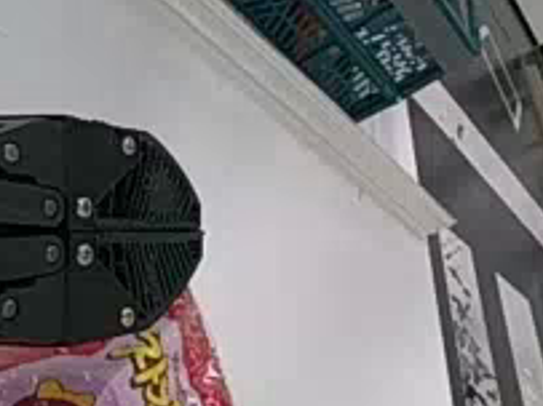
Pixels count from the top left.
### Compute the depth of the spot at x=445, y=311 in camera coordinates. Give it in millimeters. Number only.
2525

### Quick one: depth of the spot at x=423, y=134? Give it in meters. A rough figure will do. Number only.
3.23

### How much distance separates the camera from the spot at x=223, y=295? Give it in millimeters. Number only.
382

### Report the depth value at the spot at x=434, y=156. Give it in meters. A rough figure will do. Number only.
3.24

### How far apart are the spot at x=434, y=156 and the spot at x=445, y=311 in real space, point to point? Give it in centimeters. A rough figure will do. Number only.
105

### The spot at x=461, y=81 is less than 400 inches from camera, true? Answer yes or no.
yes

